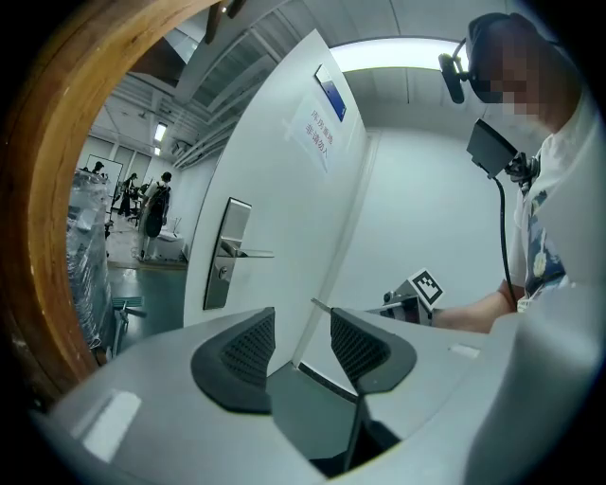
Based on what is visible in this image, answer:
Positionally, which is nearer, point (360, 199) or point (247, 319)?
point (247, 319)

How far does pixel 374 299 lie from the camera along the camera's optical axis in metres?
0.828

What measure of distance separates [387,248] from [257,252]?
2.637 ft

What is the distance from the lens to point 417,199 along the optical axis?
774 mm

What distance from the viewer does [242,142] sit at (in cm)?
30.0

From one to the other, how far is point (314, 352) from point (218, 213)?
1.140 metres

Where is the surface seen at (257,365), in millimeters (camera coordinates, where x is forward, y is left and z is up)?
(83, 34, -92)

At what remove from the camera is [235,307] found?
1.412ft

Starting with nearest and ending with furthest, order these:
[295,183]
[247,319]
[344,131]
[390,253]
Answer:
[247,319], [295,183], [344,131], [390,253]

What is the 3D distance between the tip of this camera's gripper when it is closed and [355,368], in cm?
5.5

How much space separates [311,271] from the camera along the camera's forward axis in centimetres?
78.1

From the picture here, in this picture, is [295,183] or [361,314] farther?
[295,183]

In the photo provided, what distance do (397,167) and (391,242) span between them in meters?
0.545

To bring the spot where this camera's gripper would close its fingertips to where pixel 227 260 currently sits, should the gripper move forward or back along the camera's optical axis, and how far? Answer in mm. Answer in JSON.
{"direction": "forward", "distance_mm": 250}

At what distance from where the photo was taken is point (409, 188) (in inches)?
31.50

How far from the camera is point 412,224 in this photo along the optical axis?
778mm

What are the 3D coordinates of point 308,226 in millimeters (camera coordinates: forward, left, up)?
(631, -20, 62)

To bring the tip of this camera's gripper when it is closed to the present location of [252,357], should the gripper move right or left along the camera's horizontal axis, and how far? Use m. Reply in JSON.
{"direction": "left", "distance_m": 0.043}

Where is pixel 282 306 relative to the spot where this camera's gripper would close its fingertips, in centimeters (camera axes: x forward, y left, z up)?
(54.8, 11.1, -26.8)

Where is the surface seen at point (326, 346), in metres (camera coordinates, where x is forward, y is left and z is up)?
(0.898, -0.164, -0.770)

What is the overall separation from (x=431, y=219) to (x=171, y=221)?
4642 millimetres

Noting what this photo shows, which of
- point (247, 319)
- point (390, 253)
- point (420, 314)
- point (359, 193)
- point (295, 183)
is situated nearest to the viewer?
point (247, 319)

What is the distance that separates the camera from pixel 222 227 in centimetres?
32.6

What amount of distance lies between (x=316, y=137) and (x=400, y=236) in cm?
74.5

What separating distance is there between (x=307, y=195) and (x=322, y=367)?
1200 mm

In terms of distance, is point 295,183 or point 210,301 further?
point 295,183

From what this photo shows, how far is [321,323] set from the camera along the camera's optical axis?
3.086 ft
